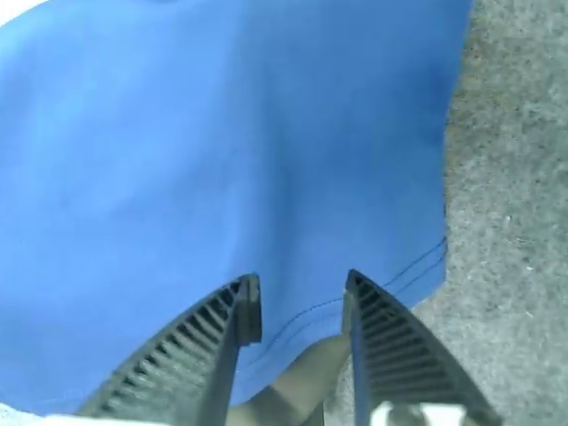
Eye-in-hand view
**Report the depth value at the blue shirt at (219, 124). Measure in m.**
0.14 meters.

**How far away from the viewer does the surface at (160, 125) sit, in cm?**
14 centimeters.

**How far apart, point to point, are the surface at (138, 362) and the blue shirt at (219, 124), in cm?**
8 centimeters.

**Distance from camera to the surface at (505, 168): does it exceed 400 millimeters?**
No.

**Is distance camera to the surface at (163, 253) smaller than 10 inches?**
Yes.

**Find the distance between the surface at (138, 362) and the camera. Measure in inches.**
4 inches.

